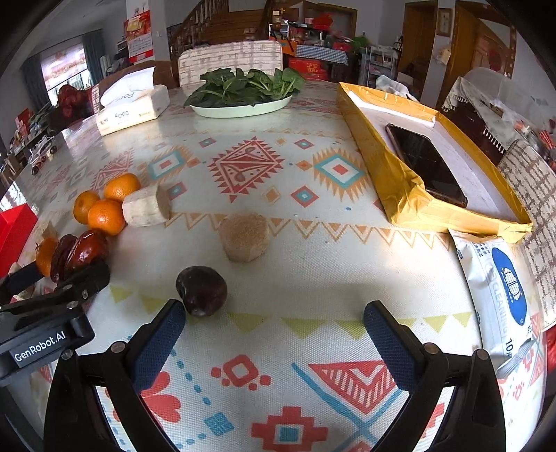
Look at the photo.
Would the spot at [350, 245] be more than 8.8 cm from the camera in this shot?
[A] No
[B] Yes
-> B
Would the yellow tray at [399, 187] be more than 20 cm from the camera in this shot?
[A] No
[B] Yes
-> A
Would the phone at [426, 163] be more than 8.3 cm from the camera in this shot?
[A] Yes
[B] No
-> A
